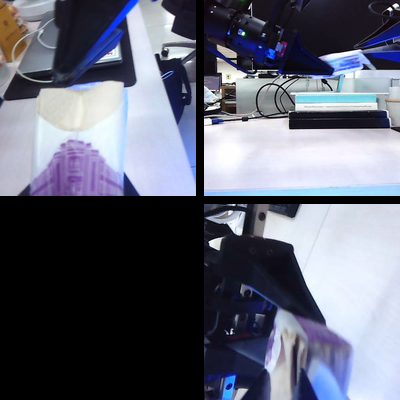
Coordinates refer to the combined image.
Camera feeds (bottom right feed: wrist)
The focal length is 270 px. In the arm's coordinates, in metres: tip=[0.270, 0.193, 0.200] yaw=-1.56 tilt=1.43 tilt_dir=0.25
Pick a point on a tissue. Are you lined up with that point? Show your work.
Tissue: pixel (290, 355)
Where the gripper would land, going straight down: (326, 384)
Offset right in the picture ≈ -0.005 m
Offset up in the picture ≈ 0.009 m
Picture right, in the arm's axes = (cos(yaw), sin(yaw)) = (cos(-1.56), sin(-1.56)) = (0.011, -1.000)
Picture up, in the arm's axes = (-sin(yaw), cos(yaw)) = (1.000, 0.011)
Move = offset right * picture right + offset up * picture up = -0.005 * (0.011, -1.000) + 0.009 * (1.000, 0.011) = (0.009, 0.005) m
Goal = tip + move = (0.270, 0.193) + (0.009, 0.005) = (0.279, 0.198) m
Length of the move = sqrt(0.009^2 + 0.005^2) = 0.010 m
Lined up (within 0.02 m)? 0.010 < 0.02, so yes
